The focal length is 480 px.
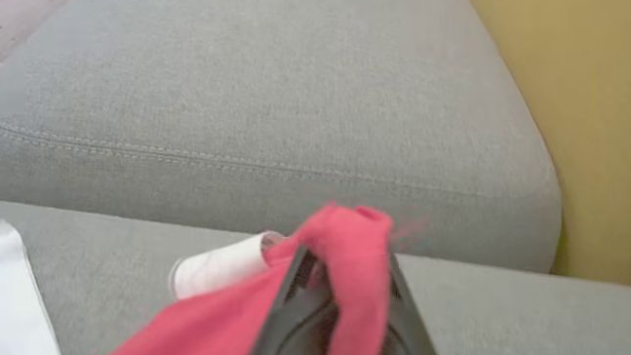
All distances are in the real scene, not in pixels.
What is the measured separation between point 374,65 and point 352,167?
0.144m

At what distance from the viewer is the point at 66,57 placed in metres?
0.439

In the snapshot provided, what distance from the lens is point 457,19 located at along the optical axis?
0.654m

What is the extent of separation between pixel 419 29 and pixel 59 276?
487mm

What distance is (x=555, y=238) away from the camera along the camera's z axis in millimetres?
446

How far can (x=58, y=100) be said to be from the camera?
40.4 cm

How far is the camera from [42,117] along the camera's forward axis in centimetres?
39.6

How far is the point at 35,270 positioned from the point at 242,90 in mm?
237

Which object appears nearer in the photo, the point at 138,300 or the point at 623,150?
the point at 138,300

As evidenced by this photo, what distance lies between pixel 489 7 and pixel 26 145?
2.256ft

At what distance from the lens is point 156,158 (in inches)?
15.52

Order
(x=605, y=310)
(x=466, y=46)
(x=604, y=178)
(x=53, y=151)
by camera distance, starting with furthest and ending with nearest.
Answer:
1. (x=466, y=46)
2. (x=604, y=178)
3. (x=53, y=151)
4. (x=605, y=310)

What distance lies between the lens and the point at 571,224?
1.530 feet

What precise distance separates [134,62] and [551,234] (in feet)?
1.358

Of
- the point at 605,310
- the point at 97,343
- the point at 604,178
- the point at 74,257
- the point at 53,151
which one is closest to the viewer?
the point at 97,343

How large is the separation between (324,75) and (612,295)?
0.991 feet

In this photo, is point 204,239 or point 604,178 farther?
point 604,178

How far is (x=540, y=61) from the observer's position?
1.903 feet

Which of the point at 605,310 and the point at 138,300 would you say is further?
the point at 605,310

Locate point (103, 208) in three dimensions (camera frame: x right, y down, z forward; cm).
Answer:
(-17.0, 2.5, 39.6)

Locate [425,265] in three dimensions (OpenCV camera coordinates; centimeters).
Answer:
(7.2, 5.8, 31.0)

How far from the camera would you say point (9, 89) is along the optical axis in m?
0.414

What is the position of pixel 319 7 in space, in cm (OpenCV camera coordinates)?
(0.5, -20.0, 57.3)
